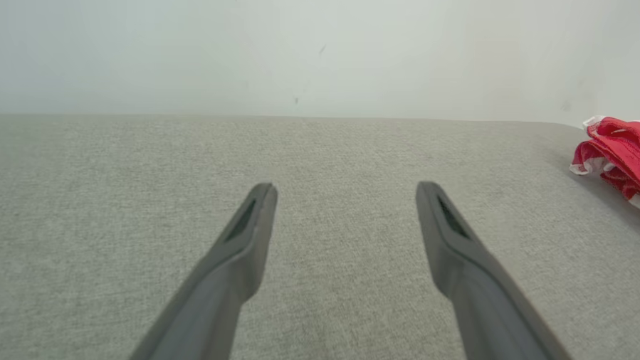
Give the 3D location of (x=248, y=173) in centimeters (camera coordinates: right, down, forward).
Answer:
(-4.6, -0.5, 22.8)

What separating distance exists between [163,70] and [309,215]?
0.369 m

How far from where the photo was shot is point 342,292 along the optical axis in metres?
0.171

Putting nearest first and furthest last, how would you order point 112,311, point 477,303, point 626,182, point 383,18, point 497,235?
point 477,303
point 112,311
point 497,235
point 626,182
point 383,18

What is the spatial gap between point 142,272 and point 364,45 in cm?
47.2

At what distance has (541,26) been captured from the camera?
611mm

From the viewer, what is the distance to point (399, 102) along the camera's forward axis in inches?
24.49

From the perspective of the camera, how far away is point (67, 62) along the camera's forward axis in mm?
423

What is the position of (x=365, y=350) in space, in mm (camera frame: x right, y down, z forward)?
(19, 71, 153)

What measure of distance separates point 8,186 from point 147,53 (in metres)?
0.307

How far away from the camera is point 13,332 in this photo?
0.135 metres

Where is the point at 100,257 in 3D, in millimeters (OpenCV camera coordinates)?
(-99, 35, 164)

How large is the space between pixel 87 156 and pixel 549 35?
2.543 feet

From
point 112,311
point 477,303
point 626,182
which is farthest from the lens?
point 626,182

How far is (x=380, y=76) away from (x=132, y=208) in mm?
476

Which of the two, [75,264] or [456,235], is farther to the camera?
[75,264]

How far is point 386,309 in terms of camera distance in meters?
0.169

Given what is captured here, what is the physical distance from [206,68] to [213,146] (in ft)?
0.922

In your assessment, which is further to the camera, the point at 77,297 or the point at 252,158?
the point at 252,158

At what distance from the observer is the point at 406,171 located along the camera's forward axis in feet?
0.855

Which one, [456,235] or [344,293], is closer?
[456,235]

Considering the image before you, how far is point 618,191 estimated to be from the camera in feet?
0.983

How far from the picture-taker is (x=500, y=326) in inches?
2.46
